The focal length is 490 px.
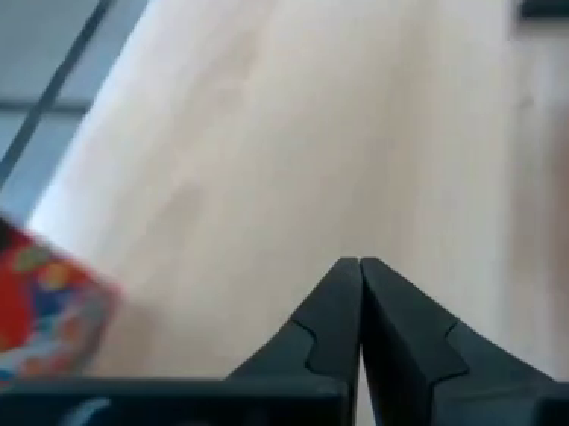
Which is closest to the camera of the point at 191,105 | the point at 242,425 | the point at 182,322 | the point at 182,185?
the point at 242,425

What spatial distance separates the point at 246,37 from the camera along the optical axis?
246mm

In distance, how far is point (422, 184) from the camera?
0.180 meters

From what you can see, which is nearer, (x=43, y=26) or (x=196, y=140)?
(x=196, y=140)

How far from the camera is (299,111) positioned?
21.3cm

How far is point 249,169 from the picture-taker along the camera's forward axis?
205 millimetres

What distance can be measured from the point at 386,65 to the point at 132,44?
0.457ft

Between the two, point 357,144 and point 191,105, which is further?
point 191,105

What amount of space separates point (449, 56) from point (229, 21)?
0.381 feet

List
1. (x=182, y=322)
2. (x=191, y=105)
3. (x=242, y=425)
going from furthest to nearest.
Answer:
1. (x=191, y=105)
2. (x=182, y=322)
3. (x=242, y=425)

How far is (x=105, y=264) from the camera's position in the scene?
199 mm

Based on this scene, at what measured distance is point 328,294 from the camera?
8.4cm

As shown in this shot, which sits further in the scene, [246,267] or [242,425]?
[246,267]

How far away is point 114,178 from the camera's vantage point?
0.723 ft

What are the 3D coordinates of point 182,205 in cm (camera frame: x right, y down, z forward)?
(-4.1, -0.3, 20.4)

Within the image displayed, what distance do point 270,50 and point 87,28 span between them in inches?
84.47

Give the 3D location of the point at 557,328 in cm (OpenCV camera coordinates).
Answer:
(16.0, 6.8, 27.8)

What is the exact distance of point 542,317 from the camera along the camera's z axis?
28.3cm

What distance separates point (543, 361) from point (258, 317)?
0.629ft

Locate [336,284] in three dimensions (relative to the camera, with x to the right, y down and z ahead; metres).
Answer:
(0.010, 0.013, 0.089)

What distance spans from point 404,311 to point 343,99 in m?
0.148

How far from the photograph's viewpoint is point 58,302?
0.159 metres

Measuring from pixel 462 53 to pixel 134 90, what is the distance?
157 millimetres
